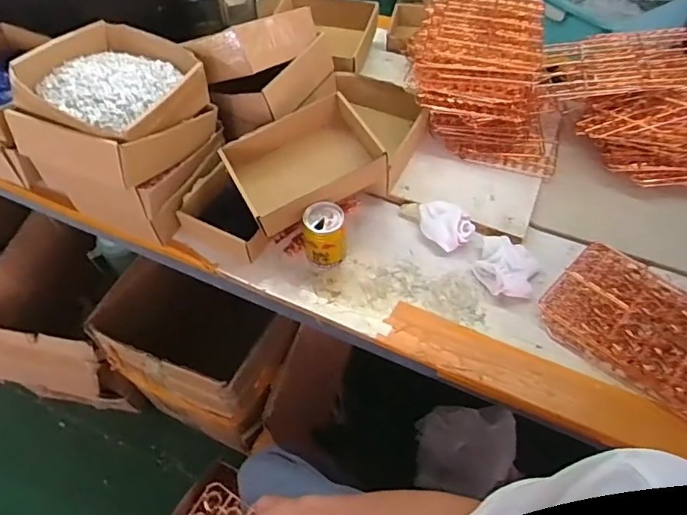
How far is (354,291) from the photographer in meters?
0.73

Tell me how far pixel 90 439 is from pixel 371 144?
40.26 inches

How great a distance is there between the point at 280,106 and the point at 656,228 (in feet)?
2.10

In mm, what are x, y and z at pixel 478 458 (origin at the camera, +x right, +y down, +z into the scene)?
(314, 469, 1150)

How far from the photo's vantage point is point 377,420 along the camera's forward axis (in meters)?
1.20

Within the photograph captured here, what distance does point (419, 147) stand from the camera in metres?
0.85

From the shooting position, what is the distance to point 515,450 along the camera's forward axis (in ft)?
3.71

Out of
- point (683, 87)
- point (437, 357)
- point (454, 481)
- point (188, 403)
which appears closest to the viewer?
point (437, 357)

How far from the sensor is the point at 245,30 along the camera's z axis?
715 millimetres

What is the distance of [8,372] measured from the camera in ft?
3.56

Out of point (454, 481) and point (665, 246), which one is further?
point (454, 481)

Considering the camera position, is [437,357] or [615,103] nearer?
[437,357]

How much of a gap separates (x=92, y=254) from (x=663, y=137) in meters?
1.25

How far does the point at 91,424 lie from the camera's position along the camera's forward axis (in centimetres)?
123.3

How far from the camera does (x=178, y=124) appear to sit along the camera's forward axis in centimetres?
69.3

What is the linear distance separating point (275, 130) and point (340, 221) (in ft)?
0.61

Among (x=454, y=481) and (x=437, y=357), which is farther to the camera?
(x=454, y=481)

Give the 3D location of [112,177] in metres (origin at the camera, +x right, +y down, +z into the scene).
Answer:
(-0.308, -0.107, 0.658)

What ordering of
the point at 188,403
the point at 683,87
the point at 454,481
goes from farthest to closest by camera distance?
the point at 454,481, the point at 188,403, the point at 683,87

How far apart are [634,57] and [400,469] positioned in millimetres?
981

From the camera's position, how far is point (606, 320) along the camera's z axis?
665 mm

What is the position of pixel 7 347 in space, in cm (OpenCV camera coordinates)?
(-70.7, 19.0, 103.9)

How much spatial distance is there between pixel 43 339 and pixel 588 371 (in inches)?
40.00
